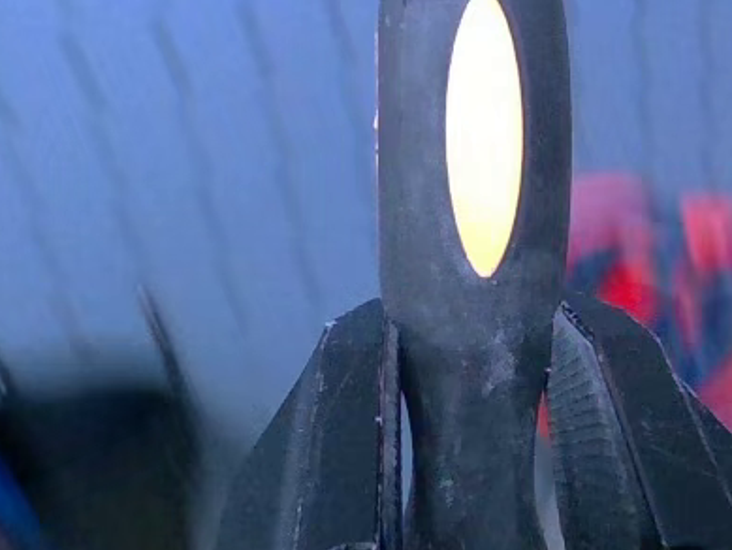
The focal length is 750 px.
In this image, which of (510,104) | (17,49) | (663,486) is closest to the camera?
(663,486)

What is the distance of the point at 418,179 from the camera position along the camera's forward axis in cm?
8.6

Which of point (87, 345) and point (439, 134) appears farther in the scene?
point (87, 345)

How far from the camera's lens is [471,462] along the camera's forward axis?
0.293 feet

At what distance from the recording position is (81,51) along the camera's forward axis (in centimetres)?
23.2

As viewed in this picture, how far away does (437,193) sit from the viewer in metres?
0.085

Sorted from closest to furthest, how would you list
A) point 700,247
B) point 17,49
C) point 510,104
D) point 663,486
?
point 663,486 < point 510,104 < point 17,49 < point 700,247

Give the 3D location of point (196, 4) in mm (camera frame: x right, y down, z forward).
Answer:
(-53, -85, 232)

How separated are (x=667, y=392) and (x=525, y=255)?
22 mm

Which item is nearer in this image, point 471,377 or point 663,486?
point 663,486

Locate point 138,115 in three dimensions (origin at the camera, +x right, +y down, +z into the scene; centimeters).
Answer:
(-7.3, -5.1, 24.0)

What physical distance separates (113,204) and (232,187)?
3.9 cm

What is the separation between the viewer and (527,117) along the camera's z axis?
0.277 ft

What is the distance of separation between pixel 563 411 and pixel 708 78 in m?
0.229

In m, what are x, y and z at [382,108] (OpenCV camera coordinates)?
(0.002, -0.020, 0.091)

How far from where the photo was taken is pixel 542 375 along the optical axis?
0.294 feet

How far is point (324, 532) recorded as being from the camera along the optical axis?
62mm

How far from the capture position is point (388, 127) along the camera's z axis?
8.9 centimetres

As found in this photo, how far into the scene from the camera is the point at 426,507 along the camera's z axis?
92 mm

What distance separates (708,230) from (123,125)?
0.219m

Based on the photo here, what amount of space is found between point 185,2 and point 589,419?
0.201 m

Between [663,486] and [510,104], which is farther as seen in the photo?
[510,104]
